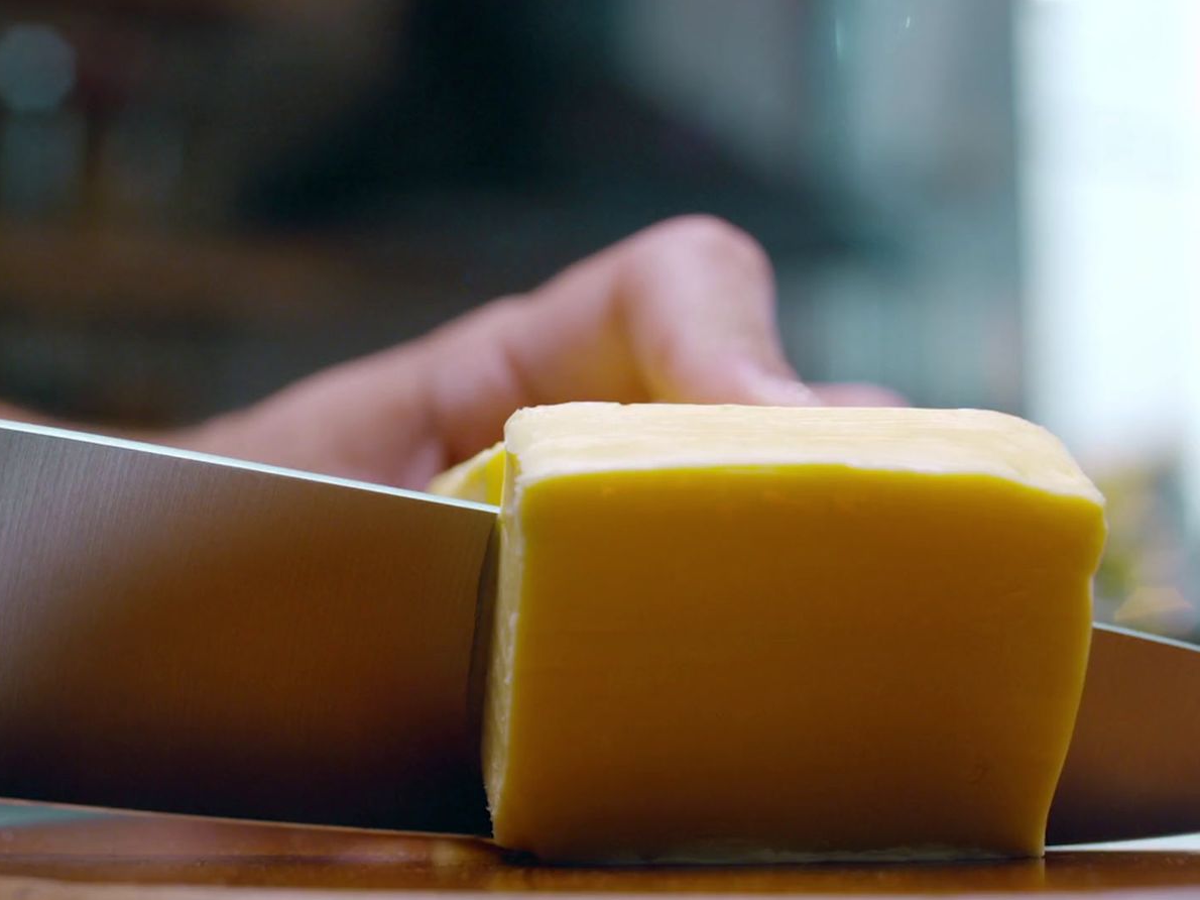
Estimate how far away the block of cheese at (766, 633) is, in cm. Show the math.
Edges: (436, 493), (1100, 493)
Physical span ≈ 7.5 cm
Span in the image = 1100 − 436 = 664 px
Focal length ≈ 3000 px
Distance = focal length × physical span / span in the image = 3000 × 7.5 / 664 = 33.9 cm
